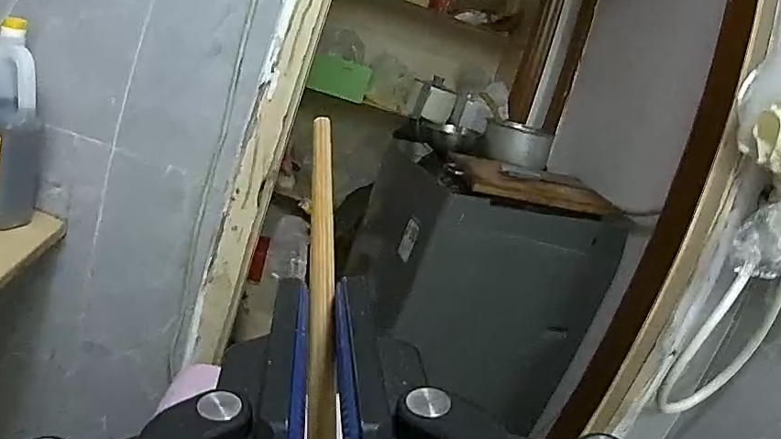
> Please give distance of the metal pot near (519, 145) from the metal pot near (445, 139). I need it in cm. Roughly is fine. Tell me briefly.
My estimate is 19 centimetres.
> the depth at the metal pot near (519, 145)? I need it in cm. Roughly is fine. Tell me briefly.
137 centimetres, roughly.
